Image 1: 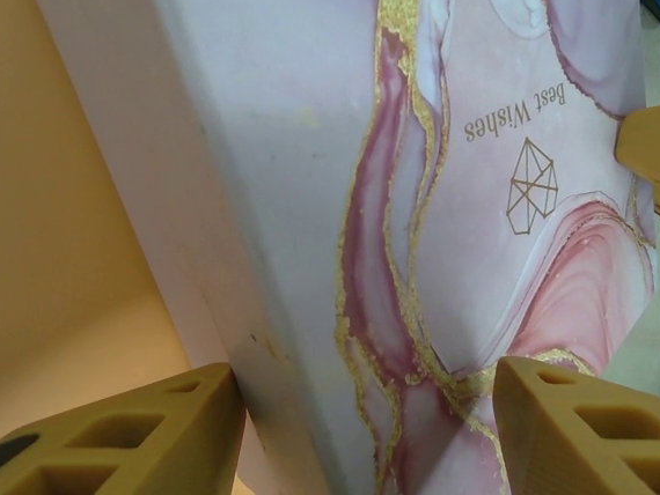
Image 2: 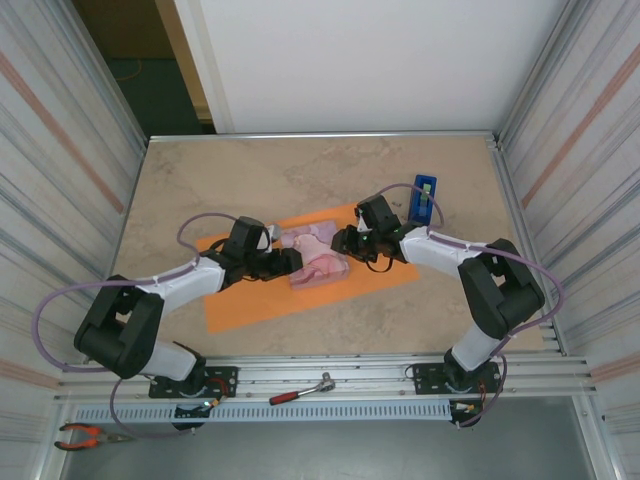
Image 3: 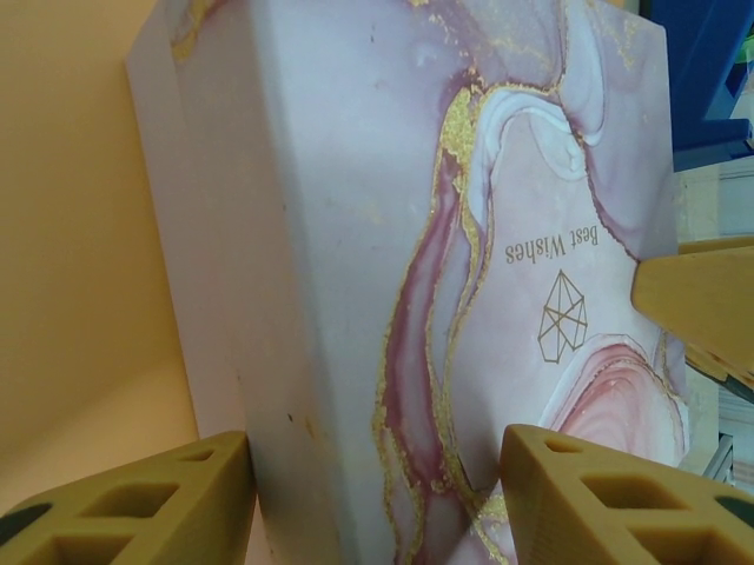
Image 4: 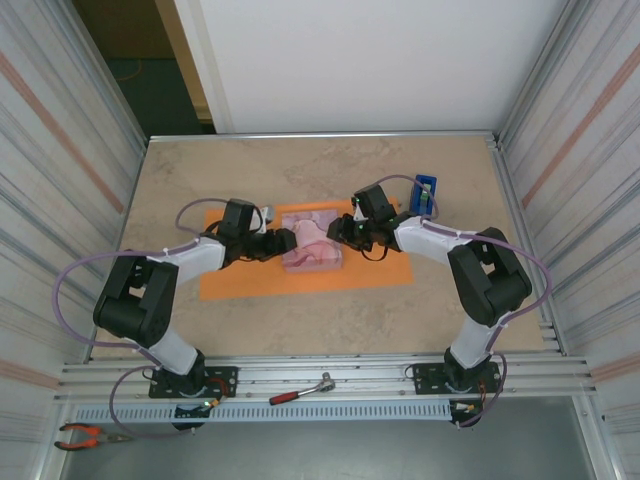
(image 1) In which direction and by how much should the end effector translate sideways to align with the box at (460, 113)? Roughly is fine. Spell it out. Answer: right: eighteen millimetres
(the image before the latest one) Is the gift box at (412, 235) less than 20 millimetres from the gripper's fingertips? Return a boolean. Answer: false
